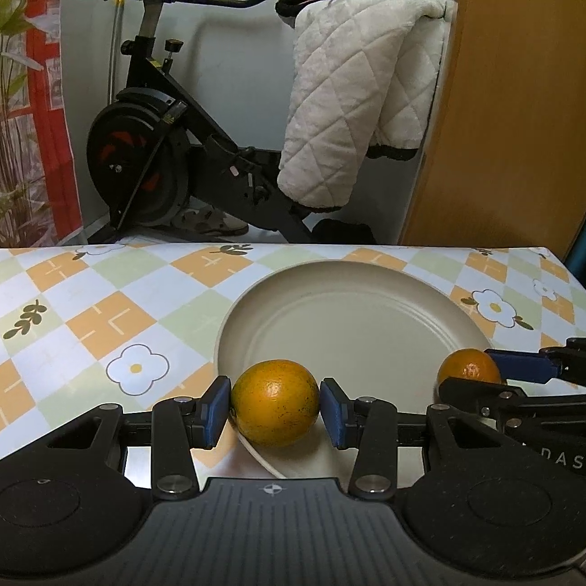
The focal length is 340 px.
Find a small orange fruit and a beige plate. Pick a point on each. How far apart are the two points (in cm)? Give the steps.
Small orange fruit: at (275, 397), depth ≈ 13.4 cm
Beige plate: at (375, 328), depth ≈ 24.5 cm
Gap in the image plane ≈ 7.8 cm
Depth gap = 24.5 - 13.4 = 11.1 cm
Straight-line distance = √(gap in the image plane² + depth gap²) = √(7.8² + 11.1²) = 13.6 cm
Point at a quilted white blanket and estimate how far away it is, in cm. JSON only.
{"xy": [367, 60], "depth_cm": 46.3}
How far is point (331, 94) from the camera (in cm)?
52.6
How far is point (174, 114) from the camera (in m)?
0.829
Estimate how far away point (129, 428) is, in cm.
9.2
